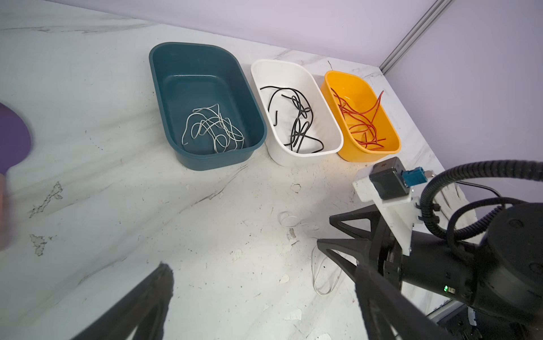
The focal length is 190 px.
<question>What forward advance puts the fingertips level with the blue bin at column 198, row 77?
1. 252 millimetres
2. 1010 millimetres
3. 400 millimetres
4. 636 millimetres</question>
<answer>3</answer>
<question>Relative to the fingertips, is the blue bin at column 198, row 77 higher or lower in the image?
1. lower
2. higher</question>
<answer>2</answer>
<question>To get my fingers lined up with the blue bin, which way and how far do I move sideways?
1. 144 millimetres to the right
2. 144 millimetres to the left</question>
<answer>2</answer>
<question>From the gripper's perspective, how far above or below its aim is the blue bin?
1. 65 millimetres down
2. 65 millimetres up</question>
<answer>2</answer>
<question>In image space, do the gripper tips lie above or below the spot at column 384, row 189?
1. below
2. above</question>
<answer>1</answer>
